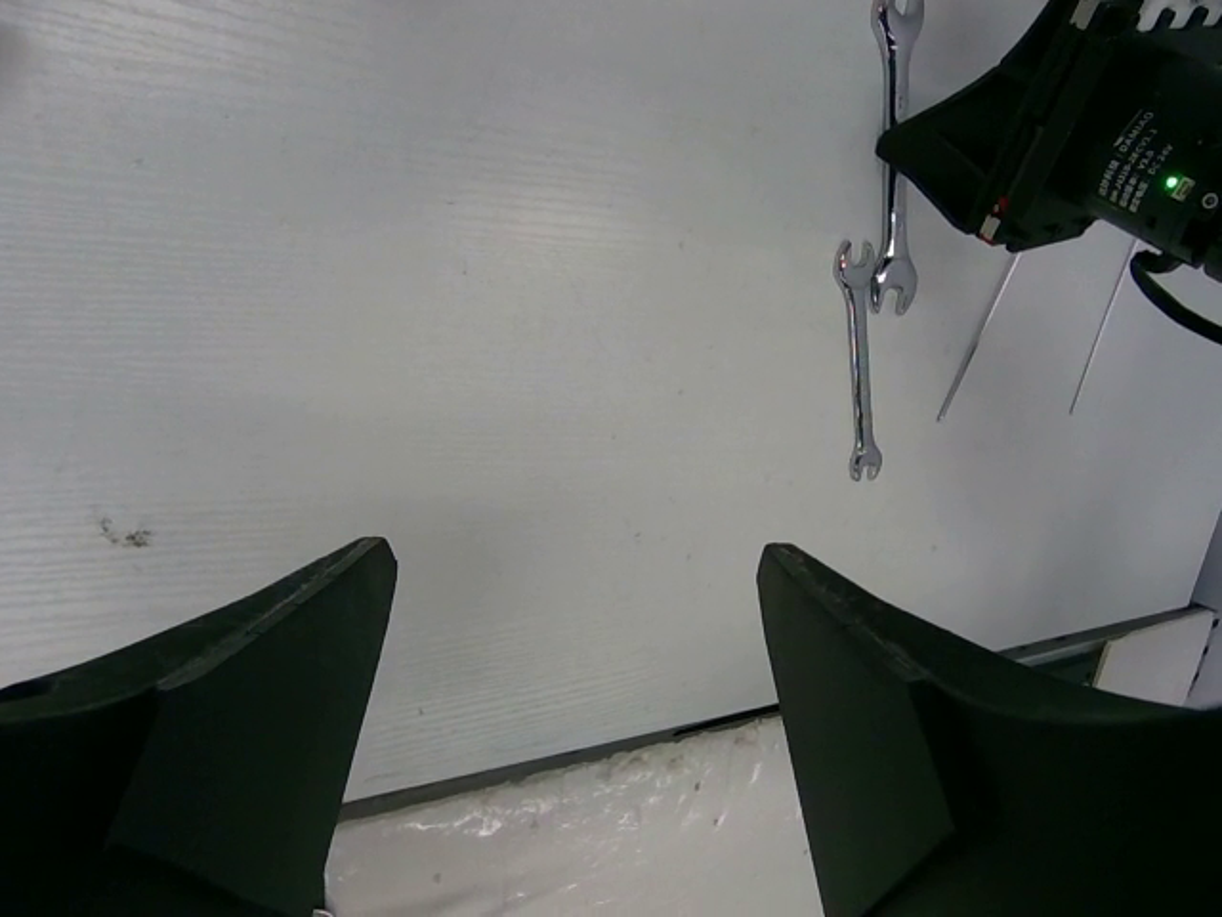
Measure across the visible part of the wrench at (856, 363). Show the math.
Real size ≈ 12.1 cm
Endpoints: (854, 262), (860, 478)
Size in the image = √((860 − 854)² + (478 − 262)²) = 216 px
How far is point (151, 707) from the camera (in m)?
0.071
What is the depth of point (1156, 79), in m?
0.253
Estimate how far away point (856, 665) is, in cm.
9.5
